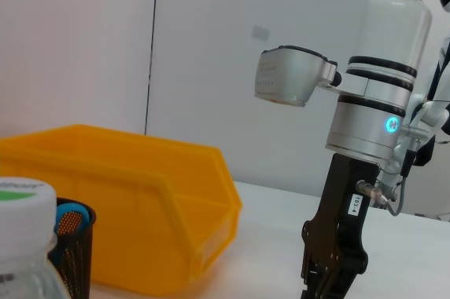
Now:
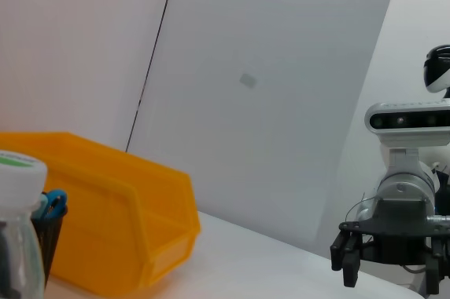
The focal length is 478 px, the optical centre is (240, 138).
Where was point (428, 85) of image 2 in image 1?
[445, 4]
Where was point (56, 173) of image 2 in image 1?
[76, 174]
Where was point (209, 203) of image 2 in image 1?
[241, 171]
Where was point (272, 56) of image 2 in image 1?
[282, 2]
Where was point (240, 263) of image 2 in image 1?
[287, 230]
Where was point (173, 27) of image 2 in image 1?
out of view
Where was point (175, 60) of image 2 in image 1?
[177, 26]
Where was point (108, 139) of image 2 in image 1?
[124, 122]
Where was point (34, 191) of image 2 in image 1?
[45, 226]
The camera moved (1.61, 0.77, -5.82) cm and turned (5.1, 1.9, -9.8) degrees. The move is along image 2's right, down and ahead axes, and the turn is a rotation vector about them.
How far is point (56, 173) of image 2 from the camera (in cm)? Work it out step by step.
Same point in image 1: (76, 174)
Lens distortion: small
Corrected for the turn = (76, 174) rotated by (-5.1, -1.9, 9.8) degrees = (49, 187)
Parallax in y = 187 - 173 = 14 px
Pixels from centre = 187 - 138 = 49 px
Depth = (focal length · move down - pixels from centre · move ahead) / parallax = (478 · 0.77 - 49 · (-5.82)) / 14 = (368.06 - (-285.18)) / 14 = 653.24 / 14 = 46.7 cm
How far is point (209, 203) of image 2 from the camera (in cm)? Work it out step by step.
Same point in image 1: (241, 171)
Lens distortion: small
Corrected for the turn = (241, 171) rotated by (-5.1, -1.9, 9.8) degrees = (216, 212)
Parallax in y = 212 - 203 = 9 px, too small to triangulate
Depth ≈ 92.1 cm
